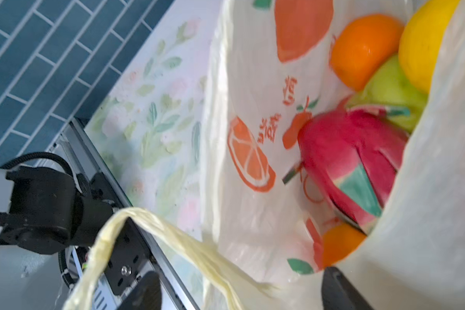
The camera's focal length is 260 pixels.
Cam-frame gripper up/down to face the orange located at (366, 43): Up.
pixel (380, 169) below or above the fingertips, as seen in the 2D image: Above.
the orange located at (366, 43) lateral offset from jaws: 127mm to the right.
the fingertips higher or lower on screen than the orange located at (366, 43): Lower.
